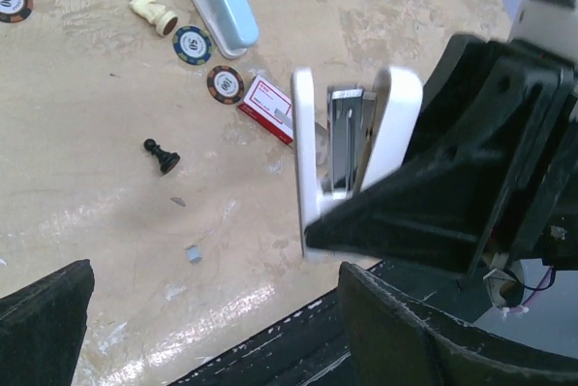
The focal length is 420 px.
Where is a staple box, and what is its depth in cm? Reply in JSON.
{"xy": [269, 109], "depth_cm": 41.9}
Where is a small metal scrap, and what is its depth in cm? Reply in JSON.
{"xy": [193, 253], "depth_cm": 37.3}
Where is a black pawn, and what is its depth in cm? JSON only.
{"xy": [162, 156], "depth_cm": 36.2}
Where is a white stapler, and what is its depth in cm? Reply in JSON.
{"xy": [309, 159], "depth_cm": 19.9}
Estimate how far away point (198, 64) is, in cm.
40.5
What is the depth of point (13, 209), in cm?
31.3
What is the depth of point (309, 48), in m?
0.476
